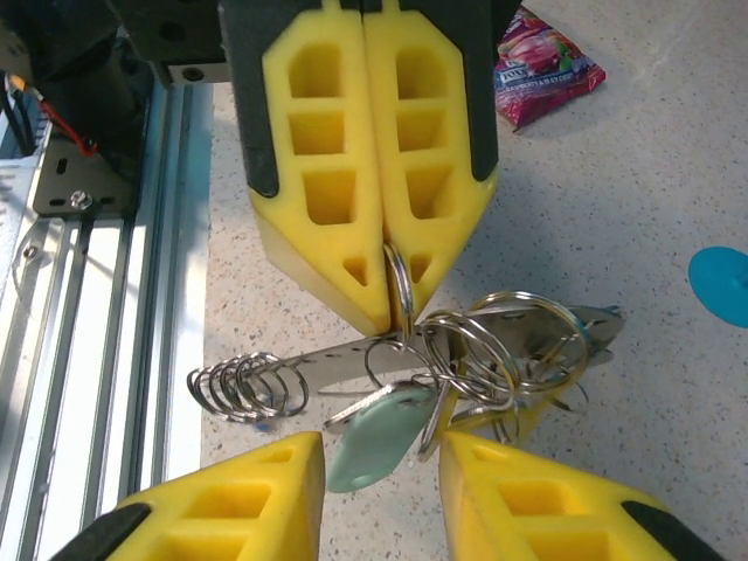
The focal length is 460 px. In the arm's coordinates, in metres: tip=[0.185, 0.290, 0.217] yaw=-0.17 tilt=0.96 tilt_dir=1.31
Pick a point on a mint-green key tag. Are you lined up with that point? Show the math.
Mint-green key tag: pixel (382, 427)
Going straight down, the gripper lands at: (365, 474)
Offset right in the picture ~ 0.002 m
Offset up in the picture ~ 0.010 m
Picture right, in the arm's axes = (cos(yaw), sin(yaw)) = (cos(-0.17), sin(-0.17)) = (0.986, -0.169)
Picture up, in the arm's axes = (-sin(yaw), cos(yaw)) = (0.169, 0.986)
Move = offset right * picture right + offset up * picture up = 0.002 * (0.986, -0.169) + 0.010 * (0.169, 0.986) = (0.004, 0.010) m
Goal = tip + move = (0.185, 0.290) + (0.004, 0.010) = (0.189, 0.300) m
Length of the move = sqrt(0.004**2 + 0.010**2) = 0.011 m
Lined up (within 0.02 m)? 0.011 < 0.02, so yes
